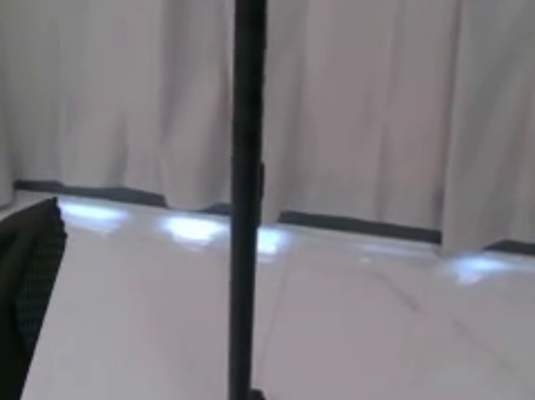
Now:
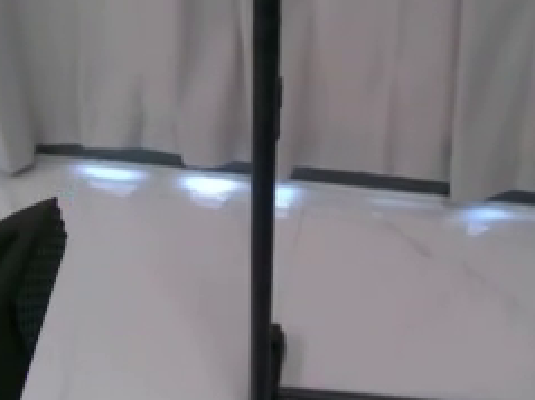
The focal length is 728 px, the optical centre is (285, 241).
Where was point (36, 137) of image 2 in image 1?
[14, 172]
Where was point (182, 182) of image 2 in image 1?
[164, 223]
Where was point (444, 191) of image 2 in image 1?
[436, 239]
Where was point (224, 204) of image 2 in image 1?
[207, 248]
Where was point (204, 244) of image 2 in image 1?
[185, 292]
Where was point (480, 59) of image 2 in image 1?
[476, 107]
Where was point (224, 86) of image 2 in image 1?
[211, 126]
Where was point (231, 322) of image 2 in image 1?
[211, 384]
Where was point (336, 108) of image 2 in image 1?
[326, 151]
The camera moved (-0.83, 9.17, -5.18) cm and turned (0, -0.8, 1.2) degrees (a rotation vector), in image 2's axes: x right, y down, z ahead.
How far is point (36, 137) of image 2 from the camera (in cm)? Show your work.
In image 1: (14, 172)
Lens distortion: small
With the camera's turn undone = (14, 172) rotated by (0, 0.8, -1.2) degrees = (24, 178)
Shift in y = 178 - 137 = 41 px
Pixels from centre = 178 - 241 = -63 px
Depth = (focal length * move down - pixels from centre * move ahead) / shift = (728 * 9.17 - (-63) * (-5.18)) / 41 = (6675.76 - 326.34) / 41 = 6349.42 / 41 = 154.9 cm
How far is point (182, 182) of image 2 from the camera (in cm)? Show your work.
In image 1: (164, 223)
Lens distortion: small
With the camera's turn undone = (164, 223) rotated by (0, 0.8, -1.2) degrees = (174, 225)
Shift in y = 225 - 182 = 43 px
Pixels from centre = 225 - 241 = -16 px
Depth = (focal length * move down - pixels from centre * move ahead) / shift = (728 * 9.17 - (-16) * (-5.18)) / 43 = (6675.76 - 82.88) / 43 = 6592.88 / 43 = 153.3 cm
